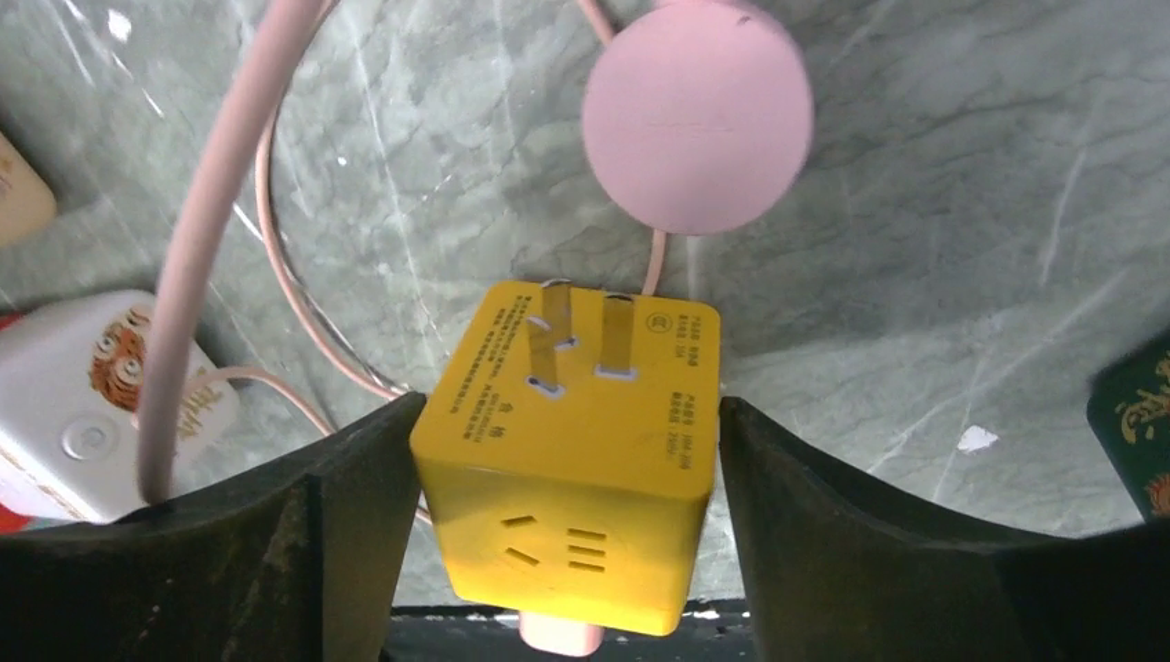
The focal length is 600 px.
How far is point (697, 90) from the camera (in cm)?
9.1
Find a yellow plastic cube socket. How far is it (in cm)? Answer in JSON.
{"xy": [566, 476], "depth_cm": 11.1}
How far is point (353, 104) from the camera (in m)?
0.144
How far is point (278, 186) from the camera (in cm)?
16.4
